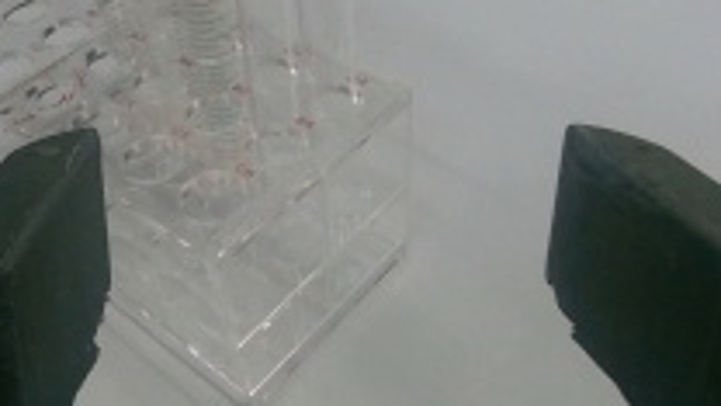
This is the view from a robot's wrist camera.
How much deeper does the spot at pixel 615,60 sit in the image than the spot at pixel 57,369 (meters)?
=> Around 0.261m
In this picture, how far from the camera is the spot at pixel 185,383 (meters)?
=> Around 0.232m
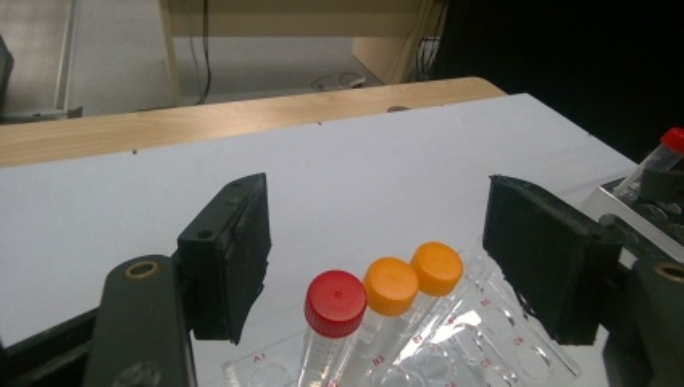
How much deeper does the spot at pixel 152,100 sit in the image than the spot at pixel 225,139 (meters)?
=> Around 1.254m
In this picture, how far from the camera is the spot at pixel 271,176 (meters)?
=> Around 0.346m
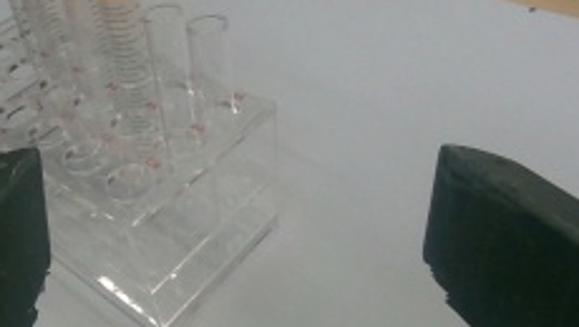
In this picture, how far from the camera is the spot at pixel 547,207 (meters)?
=> Around 0.084m
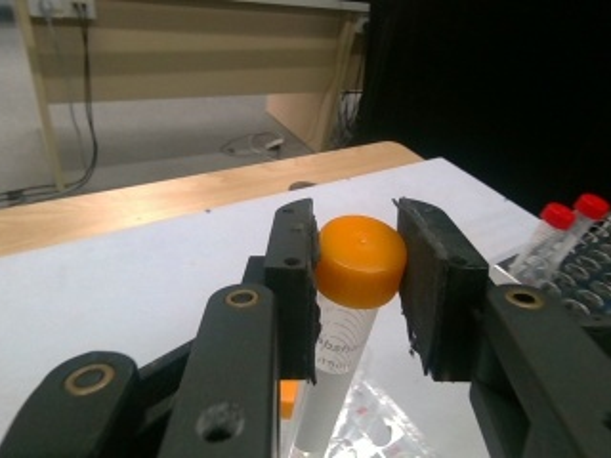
In this picture, how far from the camera is the spot at pixel 550,187 (meters)?
=> Around 1.062m
